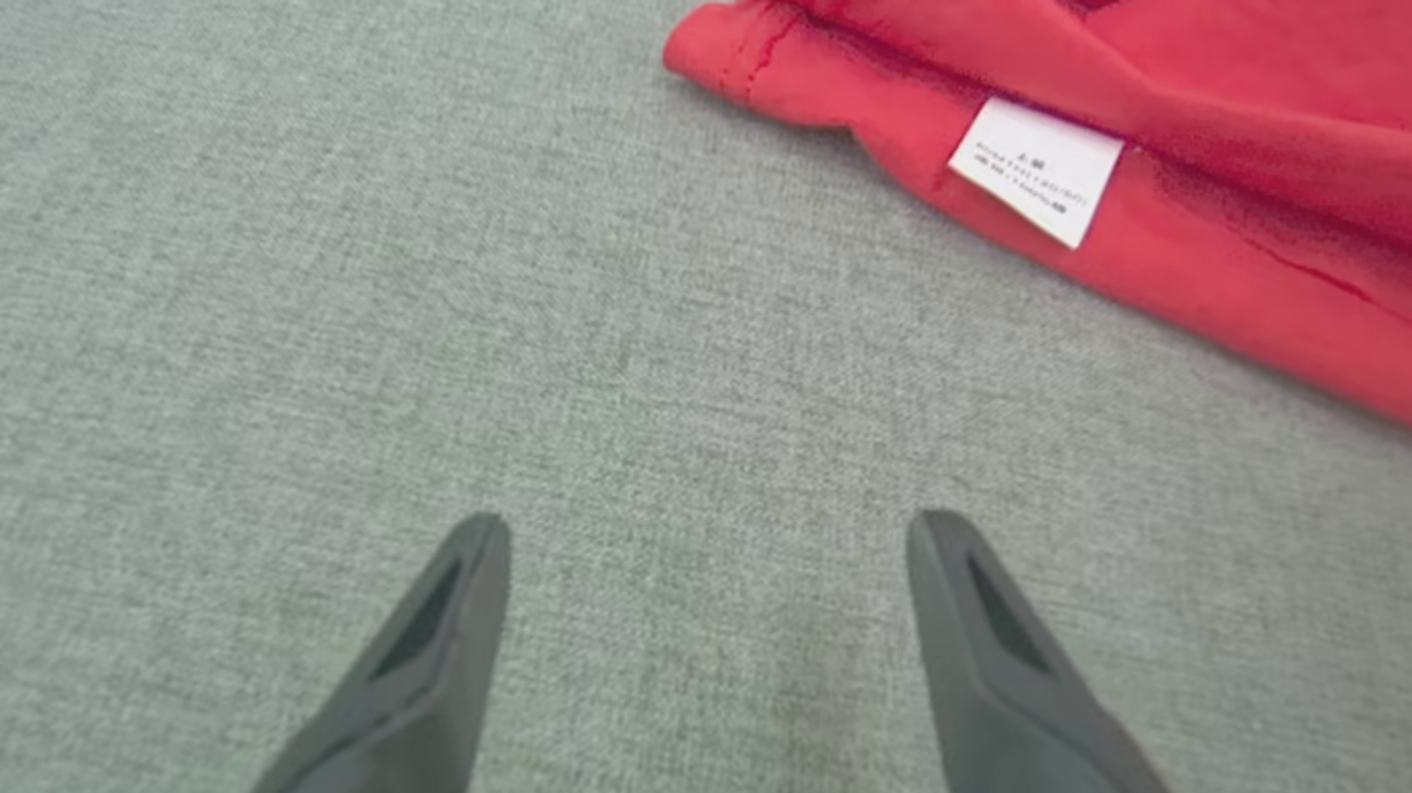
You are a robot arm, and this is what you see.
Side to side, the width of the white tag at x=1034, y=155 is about 2.6 cm.
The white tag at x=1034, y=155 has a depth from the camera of 17.4 cm.
